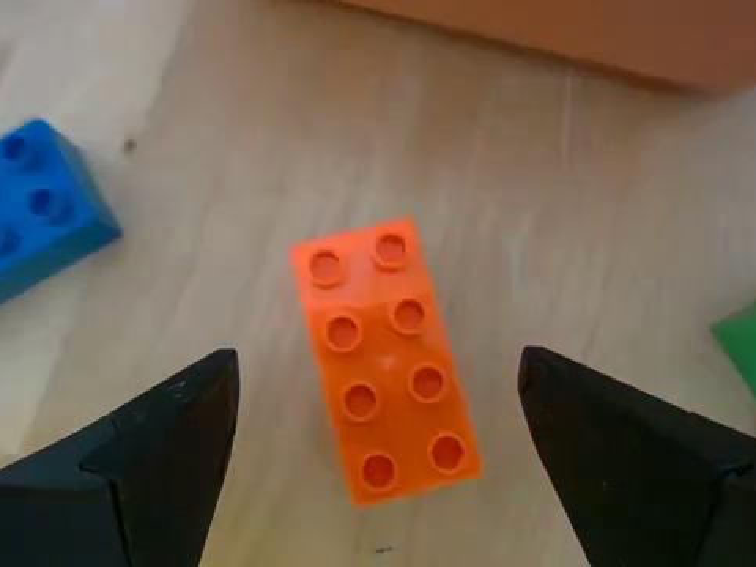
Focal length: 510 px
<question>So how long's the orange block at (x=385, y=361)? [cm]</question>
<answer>Estimated 6.1 cm.</answer>
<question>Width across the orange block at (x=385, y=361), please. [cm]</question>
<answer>3.0 cm or so.</answer>
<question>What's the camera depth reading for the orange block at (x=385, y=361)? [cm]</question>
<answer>It's 11.7 cm away.</answer>
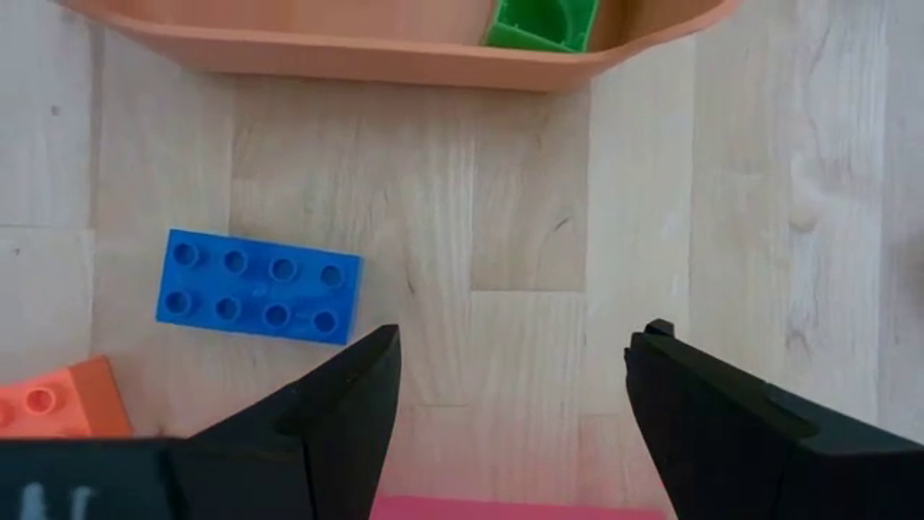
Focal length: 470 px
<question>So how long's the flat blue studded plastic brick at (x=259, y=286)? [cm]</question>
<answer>Estimated 6.3 cm.</answer>
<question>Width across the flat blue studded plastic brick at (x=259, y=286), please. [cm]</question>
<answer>3.1 cm or so.</answer>
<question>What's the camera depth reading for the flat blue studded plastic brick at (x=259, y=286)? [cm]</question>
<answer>It's 15.5 cm away.</answer>
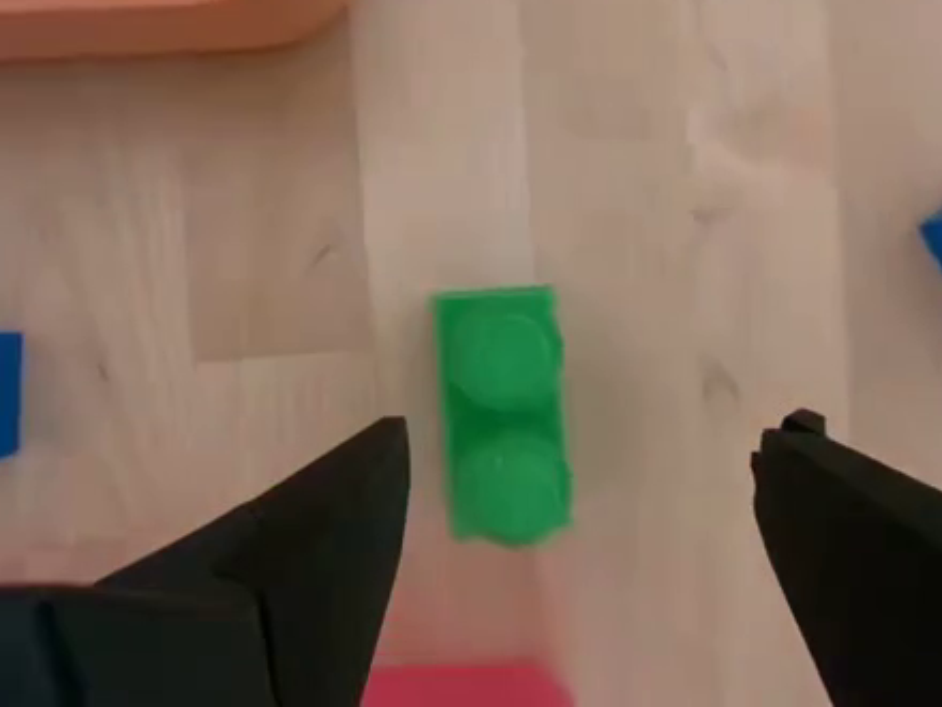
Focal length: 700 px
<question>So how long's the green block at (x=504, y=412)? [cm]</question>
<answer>Estimated 5.8 cm.</answer>
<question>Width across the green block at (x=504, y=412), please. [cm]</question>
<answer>2.8 cm or so.</answer>
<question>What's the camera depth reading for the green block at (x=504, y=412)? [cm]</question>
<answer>It's 15.8 cm away.</answer>
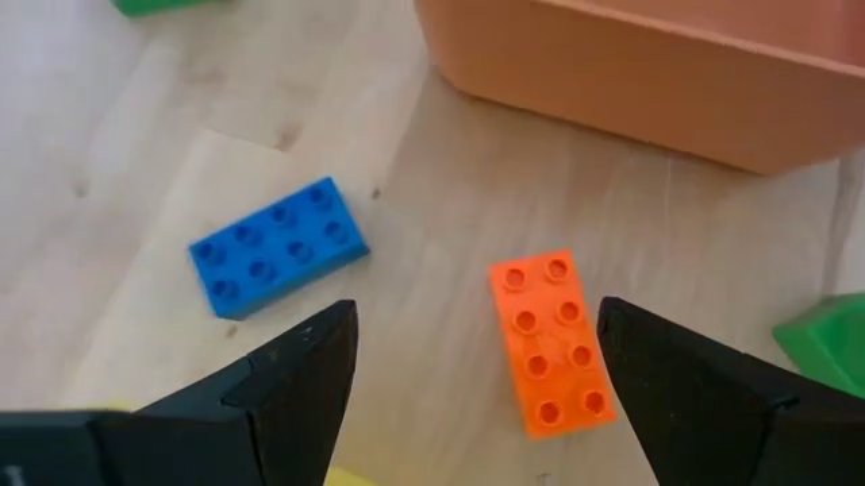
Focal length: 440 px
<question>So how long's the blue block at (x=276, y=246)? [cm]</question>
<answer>Estimated 6.1 cm.</answer>
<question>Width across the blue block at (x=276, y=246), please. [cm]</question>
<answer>3.4 cm or so.</answer>
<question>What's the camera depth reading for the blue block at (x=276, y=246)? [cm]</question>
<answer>It's 17.0 cm away.</answer>
